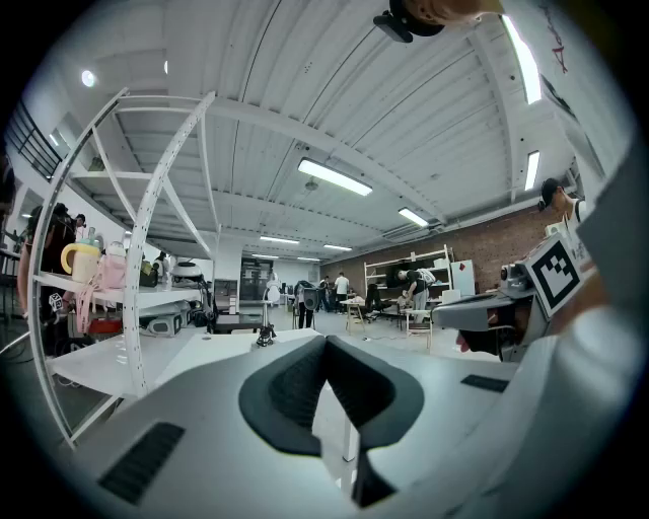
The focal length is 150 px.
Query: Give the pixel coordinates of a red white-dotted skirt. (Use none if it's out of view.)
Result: none
